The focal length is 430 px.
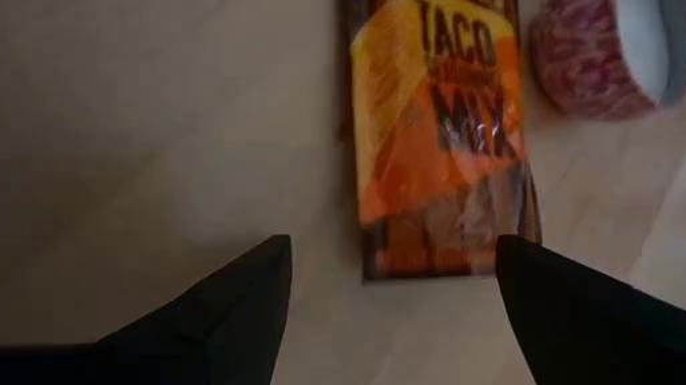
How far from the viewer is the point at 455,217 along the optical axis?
13.3 centimetres

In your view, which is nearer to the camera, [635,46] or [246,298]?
[246,298]

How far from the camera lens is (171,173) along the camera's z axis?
0.110 m

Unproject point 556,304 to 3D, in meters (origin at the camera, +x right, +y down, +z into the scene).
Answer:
(0.040, 0.021, 0.079)

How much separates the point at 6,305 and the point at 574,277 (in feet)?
0.377

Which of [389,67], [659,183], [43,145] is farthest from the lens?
[659,183]

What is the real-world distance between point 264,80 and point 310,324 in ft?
0.233

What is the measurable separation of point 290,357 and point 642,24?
0.603 ft

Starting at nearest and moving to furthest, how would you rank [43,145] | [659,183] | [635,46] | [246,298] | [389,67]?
[246,298] < [43,145] < [389,67] < [635,46] < [659,183]

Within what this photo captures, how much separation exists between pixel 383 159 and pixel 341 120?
0.019 meters

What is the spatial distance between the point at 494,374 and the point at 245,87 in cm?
13.7

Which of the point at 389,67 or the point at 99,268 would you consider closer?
the point at 99,268

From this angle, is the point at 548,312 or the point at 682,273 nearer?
the point at 548,312

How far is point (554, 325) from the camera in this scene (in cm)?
8.0

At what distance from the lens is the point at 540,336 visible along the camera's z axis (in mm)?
85

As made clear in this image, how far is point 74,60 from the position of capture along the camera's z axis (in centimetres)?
10.0

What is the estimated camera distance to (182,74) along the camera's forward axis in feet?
0.365

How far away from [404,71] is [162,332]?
98 mm

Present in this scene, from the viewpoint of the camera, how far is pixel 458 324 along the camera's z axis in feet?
0.511

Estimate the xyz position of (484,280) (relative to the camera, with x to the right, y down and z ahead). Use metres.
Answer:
(0.054, 0.033, 0.163)

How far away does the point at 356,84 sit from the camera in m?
0.129

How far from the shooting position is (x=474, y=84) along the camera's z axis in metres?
0.138

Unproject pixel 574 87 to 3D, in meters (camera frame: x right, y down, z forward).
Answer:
(0.092, -0.042, 0.167)
